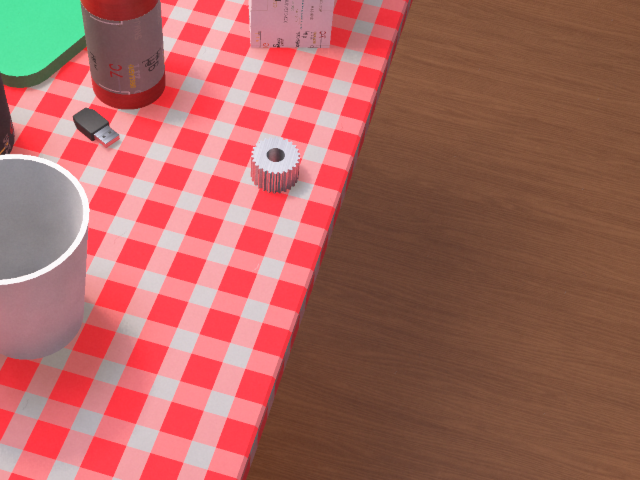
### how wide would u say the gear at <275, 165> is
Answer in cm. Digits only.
3.1

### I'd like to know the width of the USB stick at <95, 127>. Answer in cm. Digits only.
1.7

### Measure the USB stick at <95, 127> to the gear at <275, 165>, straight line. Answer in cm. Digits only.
12.5

